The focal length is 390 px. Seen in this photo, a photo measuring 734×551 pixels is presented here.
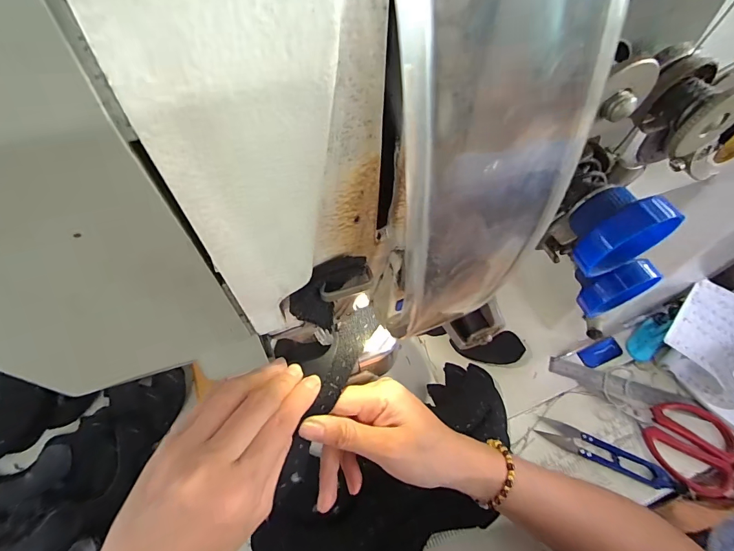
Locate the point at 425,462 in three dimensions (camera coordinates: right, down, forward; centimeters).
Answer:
(3.8, 12.0, 25.2)

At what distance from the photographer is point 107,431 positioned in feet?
1.28

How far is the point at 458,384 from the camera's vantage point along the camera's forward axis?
1.373 feet

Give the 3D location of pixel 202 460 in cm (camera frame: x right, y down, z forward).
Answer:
(-7.6, 8.6, 18.3)

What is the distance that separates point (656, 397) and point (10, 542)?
64.2 centimetres

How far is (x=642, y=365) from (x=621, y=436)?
10.0cm

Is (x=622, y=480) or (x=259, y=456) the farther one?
(x=622, y=480)

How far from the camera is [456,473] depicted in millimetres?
264

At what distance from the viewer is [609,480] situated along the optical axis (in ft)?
1.27

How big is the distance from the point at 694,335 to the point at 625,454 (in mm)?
144

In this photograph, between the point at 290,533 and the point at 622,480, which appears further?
the point at 622,480

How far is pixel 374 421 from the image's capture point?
0.860 ft

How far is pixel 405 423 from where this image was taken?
9.95 inches

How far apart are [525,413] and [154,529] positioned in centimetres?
37.1

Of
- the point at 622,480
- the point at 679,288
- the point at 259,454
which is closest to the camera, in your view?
the point at 259,454

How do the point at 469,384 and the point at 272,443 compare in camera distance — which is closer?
the point at 272,443

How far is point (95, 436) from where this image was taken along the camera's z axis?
1.290ft

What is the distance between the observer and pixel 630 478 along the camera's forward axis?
1.269ft

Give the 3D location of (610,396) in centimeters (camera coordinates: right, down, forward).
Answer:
(27.2, 13.5, 43.7)

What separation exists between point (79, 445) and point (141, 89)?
1.506ft

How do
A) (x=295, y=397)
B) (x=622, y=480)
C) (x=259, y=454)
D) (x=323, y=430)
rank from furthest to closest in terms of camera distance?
1. (x=622, y=480)
2. (x=323, y=430)
3. (x=295, y=397)
4. (x=259, y=454)

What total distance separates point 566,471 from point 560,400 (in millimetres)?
74

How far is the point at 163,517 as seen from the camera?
17.7 centimetres
